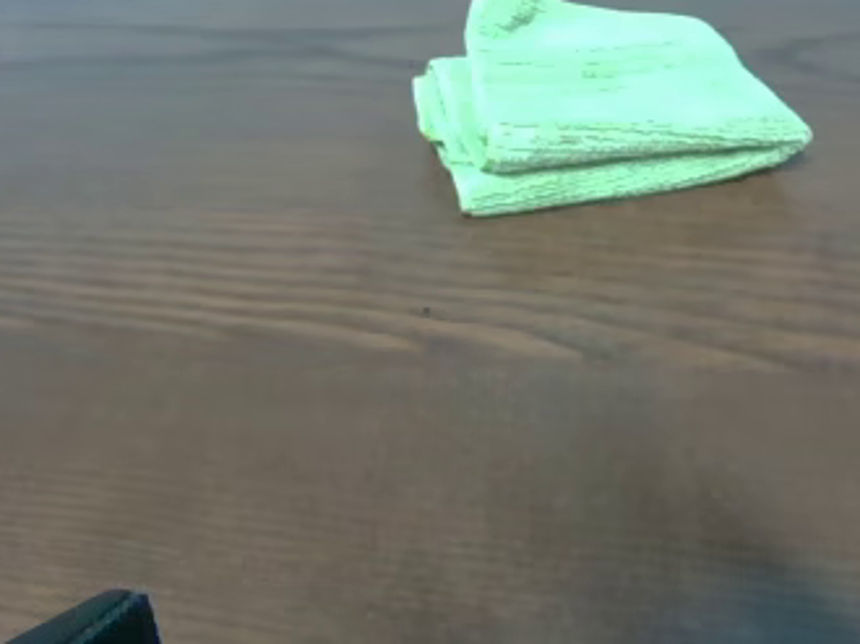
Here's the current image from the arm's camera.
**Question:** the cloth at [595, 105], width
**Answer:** 152mm

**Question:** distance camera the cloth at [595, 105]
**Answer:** 374mm or so.

